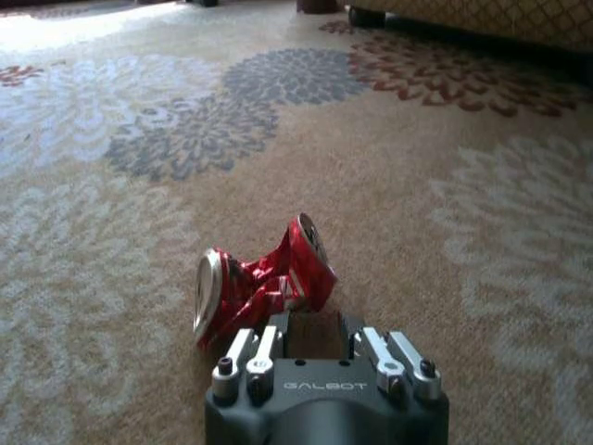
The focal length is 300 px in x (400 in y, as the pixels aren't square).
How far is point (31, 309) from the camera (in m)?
0.261
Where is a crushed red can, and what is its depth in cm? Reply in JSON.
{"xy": [264, 279], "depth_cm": 23.6}
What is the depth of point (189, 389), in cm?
20.8
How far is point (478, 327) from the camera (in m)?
0.232
